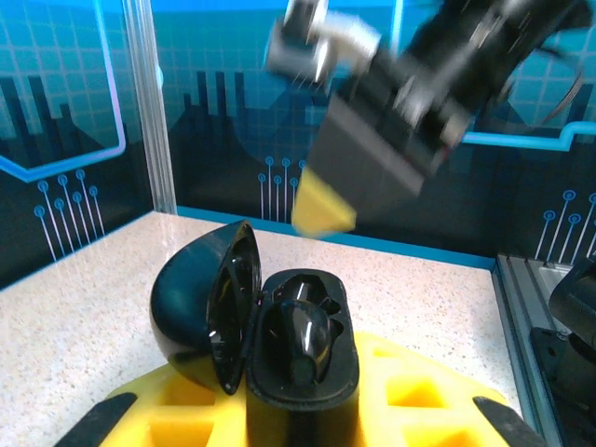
1. From this vantage point, how far off is the black charging case seen at <300, 358>?
2.2 in.
2. Pixel <536, 233> further away than pixel <293, 305>? (yes/no)
Yes.
3. From where this photo was taken, how far away is pixel <26, 156>?
22.7 in.
4. depth from camera for pixel <194, 75>
29.1 in.
5. Checking: how far is pixel <573, 145> from my camera right now?
22.0 in.
6. What's the camera's distance to pixel <322, 264>?
24.6 in.
7. Now find how far pixel <573, 145> is from pixel <194, 75>.
27.2 in.
